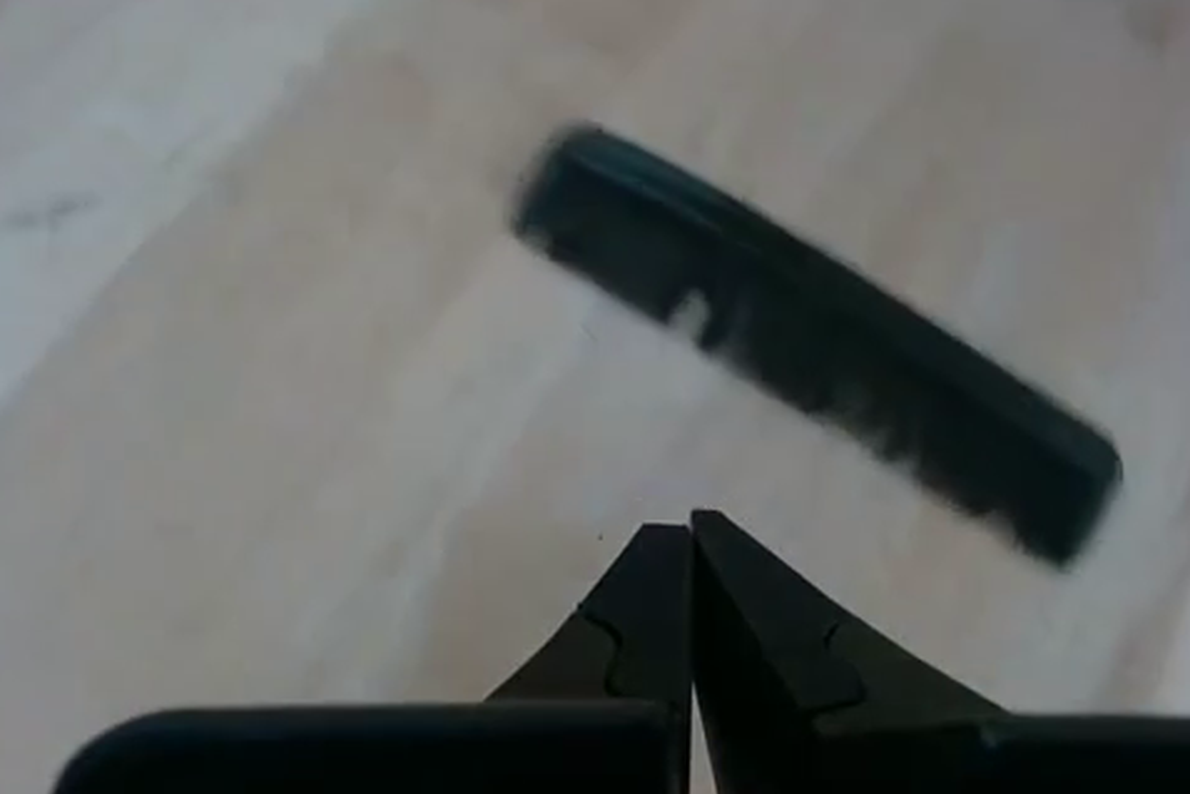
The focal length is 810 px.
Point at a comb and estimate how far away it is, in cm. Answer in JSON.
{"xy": [817, 337], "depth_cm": 15.4}
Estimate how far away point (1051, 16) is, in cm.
18.1
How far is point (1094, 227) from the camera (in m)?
0.17
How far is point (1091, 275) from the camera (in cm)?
16.9
